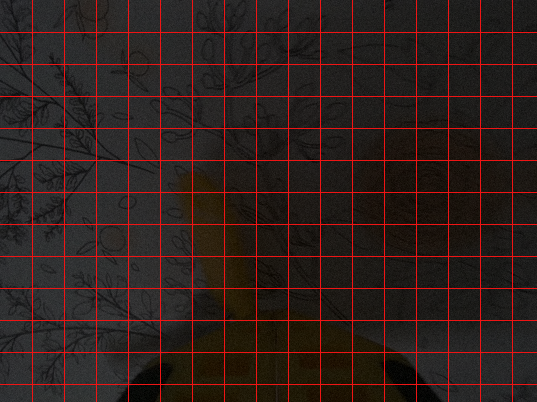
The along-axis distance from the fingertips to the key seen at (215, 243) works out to 1.4 centimeters.
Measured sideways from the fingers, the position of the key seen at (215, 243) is 1.7 centimeters to the left.
